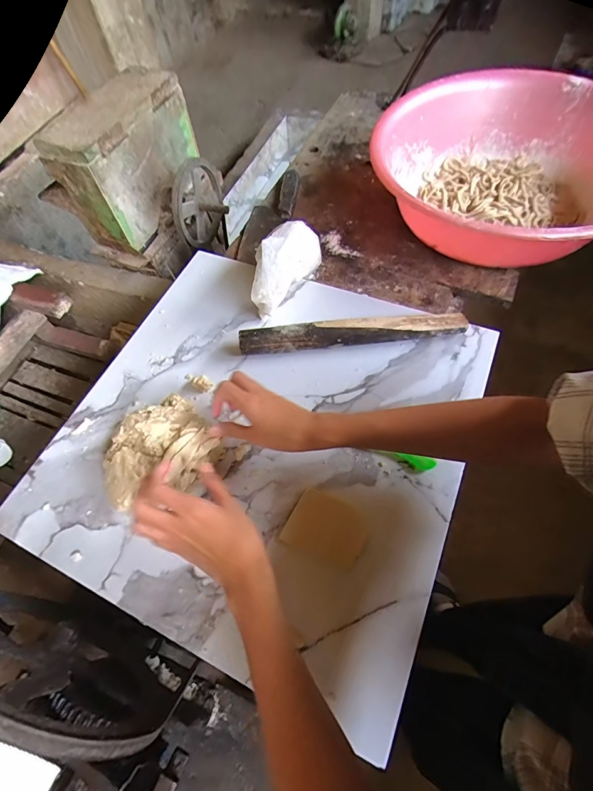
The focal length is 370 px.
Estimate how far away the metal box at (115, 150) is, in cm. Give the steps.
Edge pixels: (47, 172), (176, 75)
Real span ≈ 38.4 cm
Apparent span = √((176 − 47)² + (172 − 75)²) = 161 px
Depth = focal length × real span / apparent span = 370 × 38.4 / 161 = 88.2 cm
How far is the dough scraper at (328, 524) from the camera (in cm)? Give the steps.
Edge pixels: (291, 512), (363, 548)
Real span ≈ 9.0 cm
Apparent span = √((363 − 291)² + (548 − 512)²) = 80 px
Depth = focal length × real span / apparent span = 370 × 9.0 / 80 = 41.6 cm
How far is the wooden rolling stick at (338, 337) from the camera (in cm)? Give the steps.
Edge pixels: (239, 343), (467, 319)
Real span ≈ 31.3 cm
Apparent span = √((467 − 239)² + (343 − 319)²) = 229 px
Depth = focal length × real span / apparent span = 370 × 31.3 / 229 = 50.6 cm
